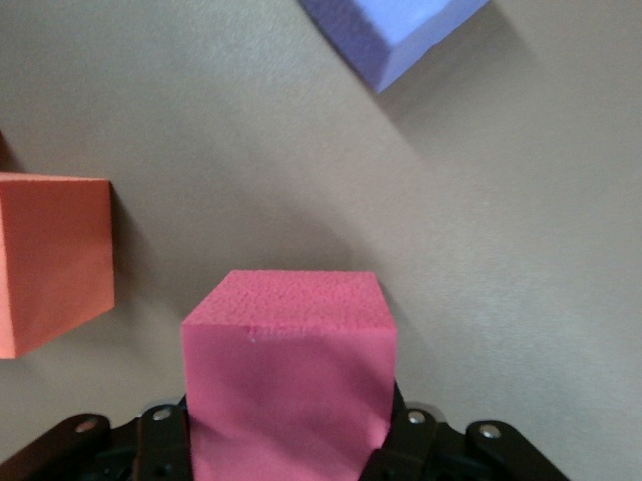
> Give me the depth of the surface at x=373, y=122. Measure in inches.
Looks like 6.6 in.
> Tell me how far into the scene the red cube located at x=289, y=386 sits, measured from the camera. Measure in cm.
11.0 cm from the camera.
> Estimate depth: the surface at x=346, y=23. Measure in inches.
Estimated at 5.1 in.
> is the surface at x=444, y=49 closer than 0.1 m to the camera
No
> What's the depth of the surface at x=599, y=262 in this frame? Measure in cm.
17.2 cm.
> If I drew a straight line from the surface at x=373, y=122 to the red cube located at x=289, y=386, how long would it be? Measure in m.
Around 0.115 m.
